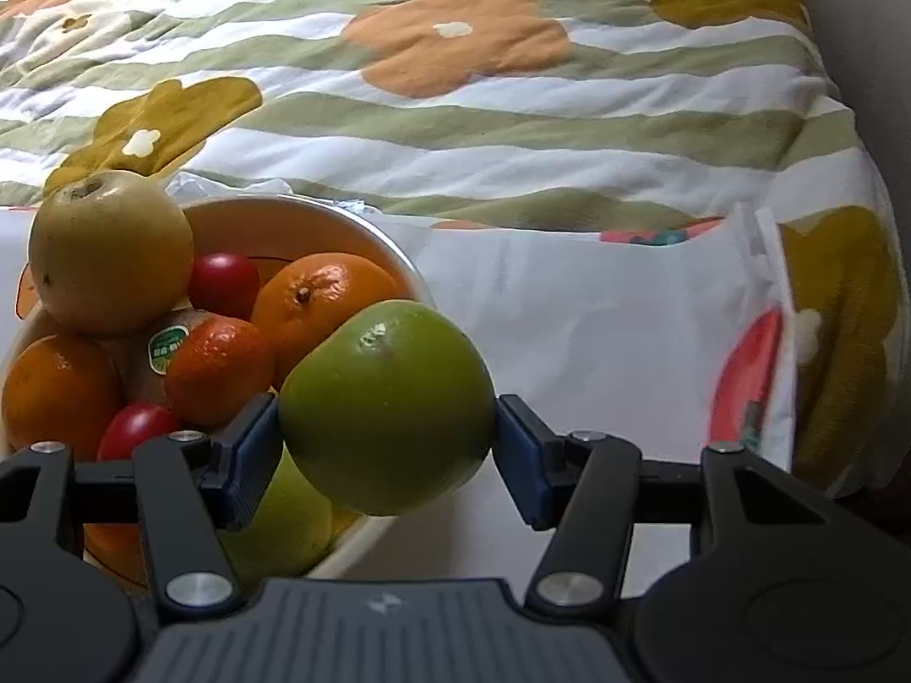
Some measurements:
Horizontal direction for moving the tomato at pixel (226, 281) to the green apple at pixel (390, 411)? (left/right) right
Is the green apple too wide for fingers limited to a 10 cm opening? no
In the image, is the green apple up or down from the tomato at pixel (226, 281)? down
Destination is the green apple. Moving the tomato at pixel (226, 281) there: closer to the camera or farther from the camera? closer
